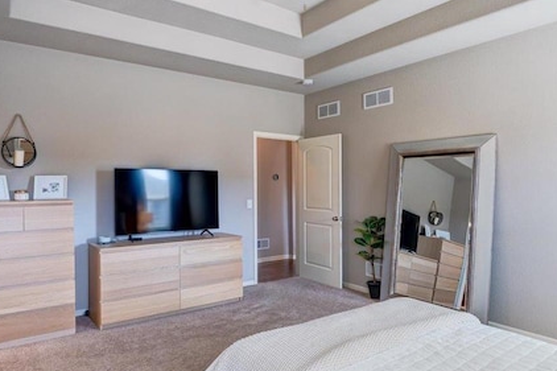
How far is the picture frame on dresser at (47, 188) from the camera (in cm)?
366.4
